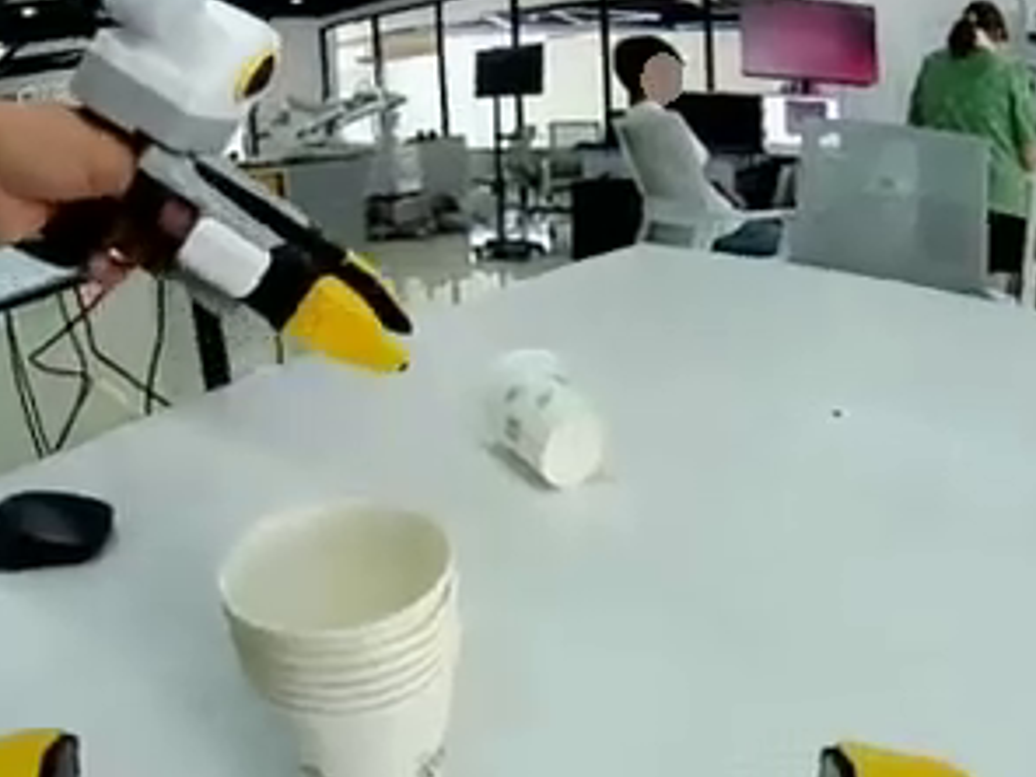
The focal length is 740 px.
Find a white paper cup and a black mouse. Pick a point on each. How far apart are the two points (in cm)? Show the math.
White paper cup: pixel (544, 421), depth ≈ 46.9 cm
Black mouse: pixel (36, 530), depth ≈ 42.1 cm
Offset in the image plane ≈ 33.5 cm
Depth offset = 46.9 - 42.1 = 4.8 cm
Distance = √(offset in the image plane² + depth offset²) = √(33.5² + 4.8²) = 33.8 cm
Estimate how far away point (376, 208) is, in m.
5.122
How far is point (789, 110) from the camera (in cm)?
269.6
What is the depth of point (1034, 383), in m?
0.588
